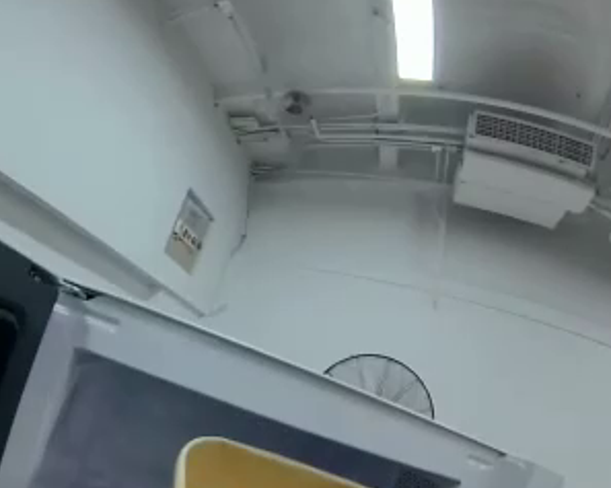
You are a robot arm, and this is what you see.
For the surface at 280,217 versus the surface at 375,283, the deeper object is the surface at 280,217.
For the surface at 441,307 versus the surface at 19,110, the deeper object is the surface at 441,307.
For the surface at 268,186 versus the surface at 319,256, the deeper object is the surface at 268,186.
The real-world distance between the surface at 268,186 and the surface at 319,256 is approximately 1.0 meters.
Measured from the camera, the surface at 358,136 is 2.8 meters away.
